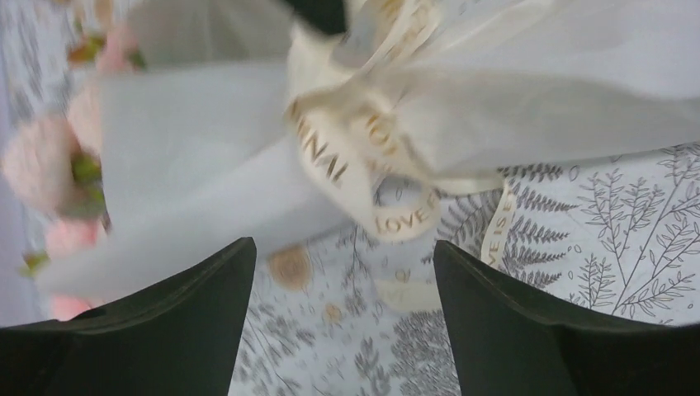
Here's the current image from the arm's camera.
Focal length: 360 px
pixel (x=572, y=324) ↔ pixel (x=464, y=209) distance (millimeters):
176
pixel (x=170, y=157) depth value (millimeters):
216
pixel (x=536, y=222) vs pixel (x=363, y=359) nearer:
pixel (x=536, y=222)
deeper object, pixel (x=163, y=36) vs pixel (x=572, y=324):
pixel (x=163, y=36)
